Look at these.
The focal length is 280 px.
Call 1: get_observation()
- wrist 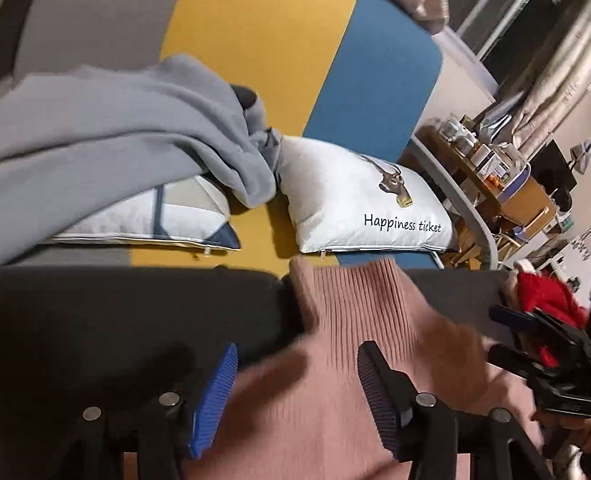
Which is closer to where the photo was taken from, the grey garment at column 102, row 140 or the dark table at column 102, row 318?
The dark table is nearer the lens.
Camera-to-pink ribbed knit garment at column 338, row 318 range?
Approximately 18.2 centimetres.
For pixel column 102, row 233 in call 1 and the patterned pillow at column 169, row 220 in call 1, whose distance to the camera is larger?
The patterned pillow at column 169, row 220 in call 1 is the farther one.
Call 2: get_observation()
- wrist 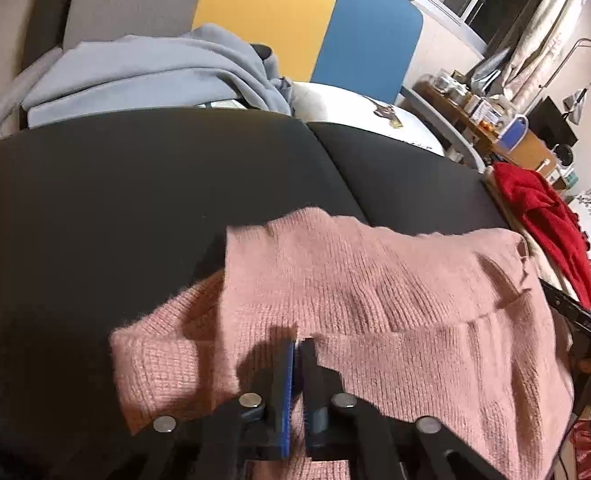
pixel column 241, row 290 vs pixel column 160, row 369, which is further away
Pixel column 241, row 290 is the more distant one.
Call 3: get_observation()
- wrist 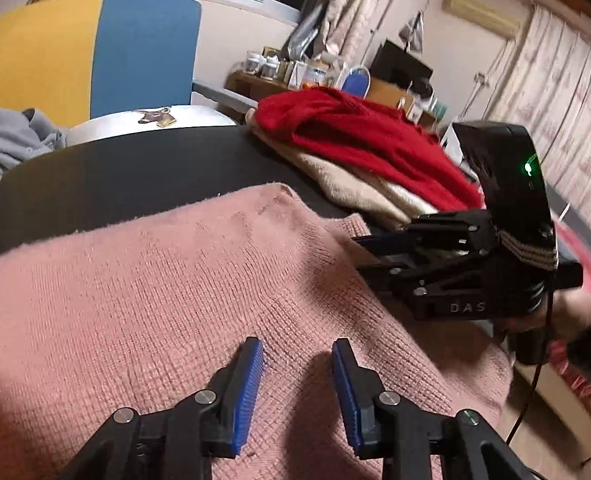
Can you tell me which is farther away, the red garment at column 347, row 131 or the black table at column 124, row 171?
Probably the red garment.
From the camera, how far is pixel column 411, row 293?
Approximately 14.8 centimetres.
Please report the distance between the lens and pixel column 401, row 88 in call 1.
66.4 centimetres.
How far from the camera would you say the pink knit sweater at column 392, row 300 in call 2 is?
About 15.3 centimetres.
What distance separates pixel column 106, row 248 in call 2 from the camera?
Close to 14.9 centimetres.
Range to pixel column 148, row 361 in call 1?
It's about 12.2 centimetres away.
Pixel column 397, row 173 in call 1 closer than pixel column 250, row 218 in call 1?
no
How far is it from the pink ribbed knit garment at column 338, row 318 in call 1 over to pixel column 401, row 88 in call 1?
Roughly 74.0 centimetres in a straight line.
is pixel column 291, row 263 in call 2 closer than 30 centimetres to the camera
yes
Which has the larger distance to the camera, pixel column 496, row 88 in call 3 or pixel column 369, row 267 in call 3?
That would be pixel column 496, row 88 in call 3.
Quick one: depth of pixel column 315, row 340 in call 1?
The camera is 16.3 centimetres from pixel column 315, row 340 in call 1.
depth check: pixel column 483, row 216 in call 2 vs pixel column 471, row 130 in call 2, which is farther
Pixel column 471, row 130 in call 2, I'd say.
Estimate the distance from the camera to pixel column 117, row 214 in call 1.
The depth is 29.7 centimetres.
